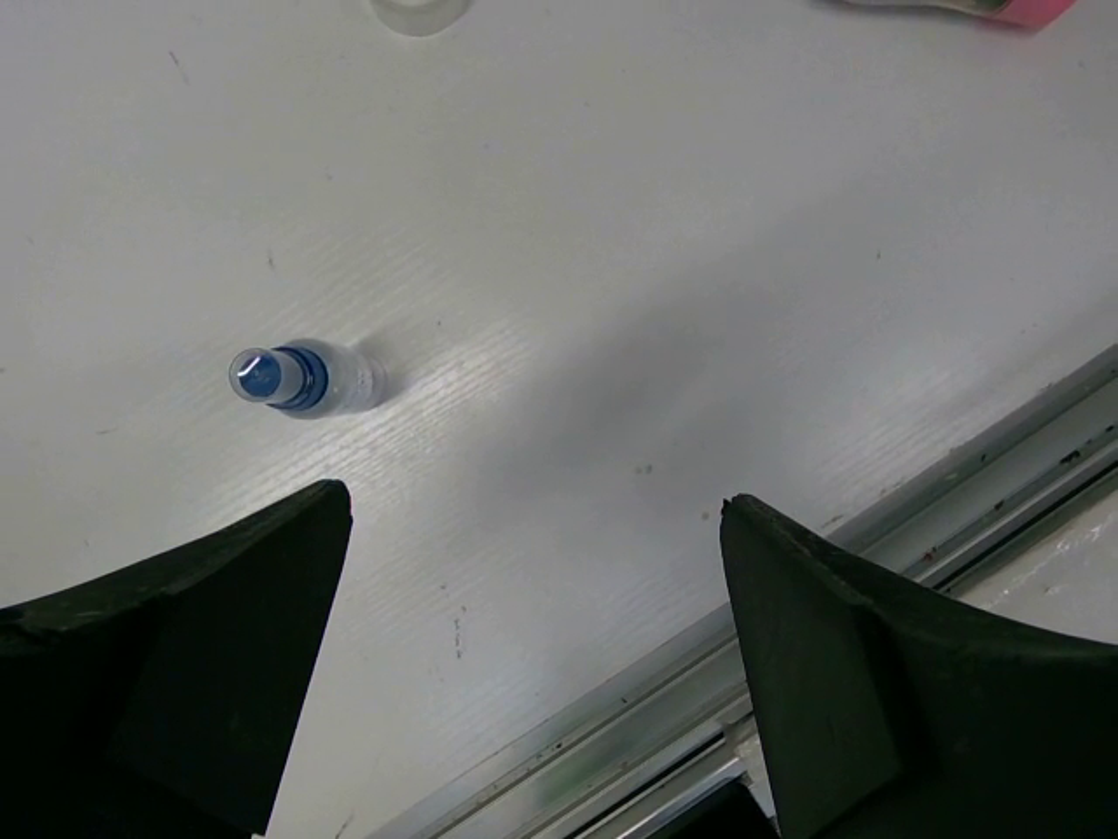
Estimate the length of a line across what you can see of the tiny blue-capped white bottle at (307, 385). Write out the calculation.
Physical size ≈ 2.9 cm
Opposite edges: (307, 339), (307, 418)
Size in the image = 418 − 339 = 79 px
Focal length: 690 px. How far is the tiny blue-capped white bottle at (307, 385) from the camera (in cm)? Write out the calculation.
Distance from the camera = focal length × physical size ÷ size in the image = 690 × 2.9 ÷ 79 = 25.3 cm
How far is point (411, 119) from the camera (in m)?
0.334
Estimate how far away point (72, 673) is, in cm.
6.6
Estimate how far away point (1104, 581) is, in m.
0.362
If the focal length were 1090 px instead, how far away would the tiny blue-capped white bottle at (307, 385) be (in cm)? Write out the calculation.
Distance from the camera = focal length × physical size ÷ size in the image = 1090 × 2.9 ÷ 79 = 40.0 cm
